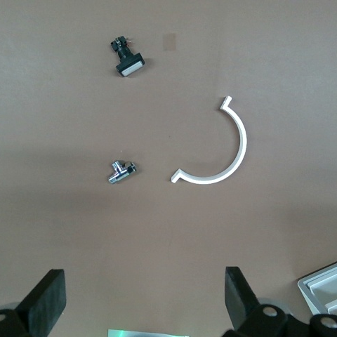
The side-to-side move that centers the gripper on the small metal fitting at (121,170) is 72 millimetres left.
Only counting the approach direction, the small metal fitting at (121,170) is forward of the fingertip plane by 373 millimetres.
